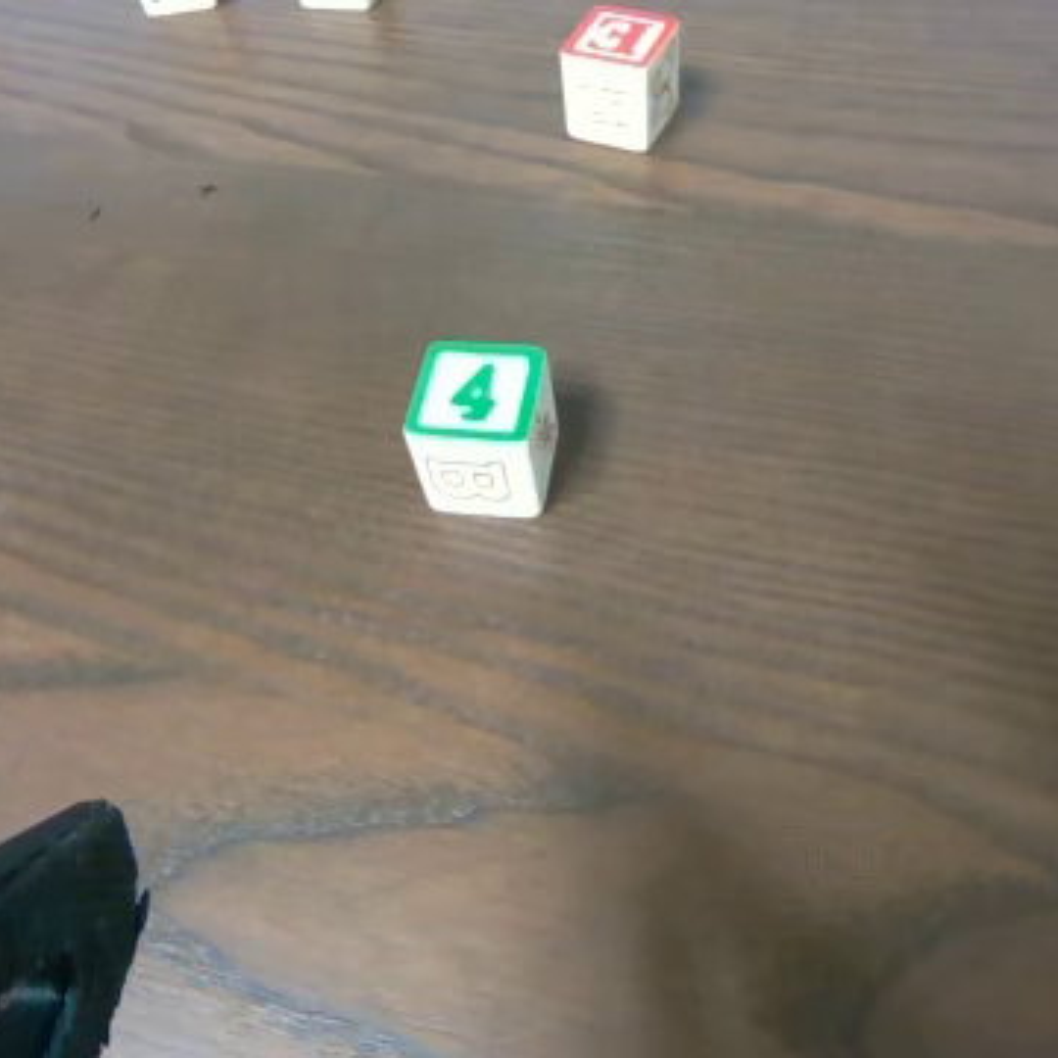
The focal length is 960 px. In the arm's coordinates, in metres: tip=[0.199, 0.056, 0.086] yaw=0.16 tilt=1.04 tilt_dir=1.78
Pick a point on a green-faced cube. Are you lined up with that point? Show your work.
Green-faced cube: pixel (480, 421)
Going straight down, the gripper lands at: (627, 1016)
Offset right in the image ≈ -0.031 m
Offset up in the image ≈ 0.118 m
Image right, in the arm's axes = (cos(yaw), sin(yaw)) = (cos(0.16), sin(0.16)) = (0.987, 0.159)
Image up, in the arm's axes = (-sin(yaw), cos(yaw)) = (-0.159, 0.987)
Move = offset right × image right + offset up × image up = -0.031 × (0.987, 0.159) + 0.118 × (-0.159, 0.987) = (-0.049, 0.112) m
Target = tip + move = (0.199, 0.056) + (-0.049, 0.112) = (0.150, 0.168) m
Length of the move = √((-0.049)² + 0.112²) = 0.122 m
Lined up (within 0.02 m)? 0.122 ≥ 0.02, so no
